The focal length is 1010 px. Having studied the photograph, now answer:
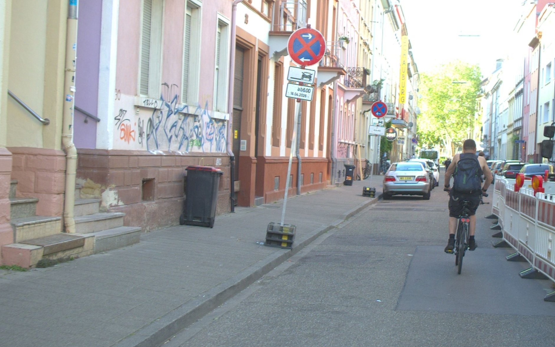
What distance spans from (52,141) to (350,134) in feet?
113

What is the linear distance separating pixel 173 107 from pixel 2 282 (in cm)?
773

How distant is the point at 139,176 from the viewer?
14.8 meters

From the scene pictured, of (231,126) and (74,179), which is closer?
(74,179)

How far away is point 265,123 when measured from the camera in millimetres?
25865

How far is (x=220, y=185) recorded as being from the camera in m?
17.4

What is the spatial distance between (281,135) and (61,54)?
1680 cm

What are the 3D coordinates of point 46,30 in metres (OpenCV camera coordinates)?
(-2.73, -1.68, 11.89)

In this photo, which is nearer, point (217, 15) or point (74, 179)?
point (74, 179)

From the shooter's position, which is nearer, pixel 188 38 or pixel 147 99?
pixel 147 99

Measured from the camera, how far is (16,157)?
10.6m

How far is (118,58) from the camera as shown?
13781mm

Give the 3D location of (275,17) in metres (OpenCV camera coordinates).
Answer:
(-0.05, -3.90, 25.37)

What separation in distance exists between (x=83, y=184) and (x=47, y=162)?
0.83 meters

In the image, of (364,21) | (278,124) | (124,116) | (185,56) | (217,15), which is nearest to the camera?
(124,116)

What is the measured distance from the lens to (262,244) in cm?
1518

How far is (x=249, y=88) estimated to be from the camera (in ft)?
78.6

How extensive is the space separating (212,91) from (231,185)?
2574mm

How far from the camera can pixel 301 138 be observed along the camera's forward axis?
31.2 meters

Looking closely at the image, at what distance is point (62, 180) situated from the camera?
11883mm

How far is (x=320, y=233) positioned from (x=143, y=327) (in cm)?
1000

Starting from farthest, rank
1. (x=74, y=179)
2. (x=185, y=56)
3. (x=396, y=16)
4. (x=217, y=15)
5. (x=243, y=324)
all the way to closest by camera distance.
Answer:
(x=396, y=16) → (x=217, y=15) → (x=185, y=56) → (x=74, y=179) → (x=243, y=324)

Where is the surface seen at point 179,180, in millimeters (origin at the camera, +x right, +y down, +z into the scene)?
(-1648, 118, 16985)
